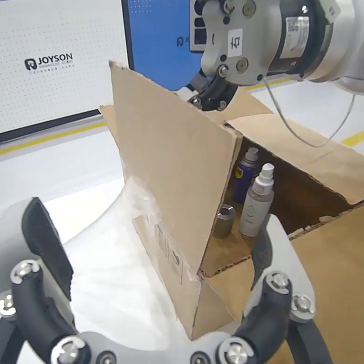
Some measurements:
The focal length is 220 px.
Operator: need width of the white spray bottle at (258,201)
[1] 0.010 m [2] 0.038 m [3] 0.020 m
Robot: [2] 0.038 m
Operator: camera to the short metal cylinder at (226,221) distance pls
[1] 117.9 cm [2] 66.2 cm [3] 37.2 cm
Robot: [3] 37.2 cm
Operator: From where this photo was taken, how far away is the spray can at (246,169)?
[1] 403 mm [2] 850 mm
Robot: [1] 403 mm
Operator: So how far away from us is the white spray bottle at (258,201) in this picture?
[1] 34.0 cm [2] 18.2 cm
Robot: [1] 34.0 cm
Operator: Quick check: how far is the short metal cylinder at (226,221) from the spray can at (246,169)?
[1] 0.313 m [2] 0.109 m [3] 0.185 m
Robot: [2] 0.109 m
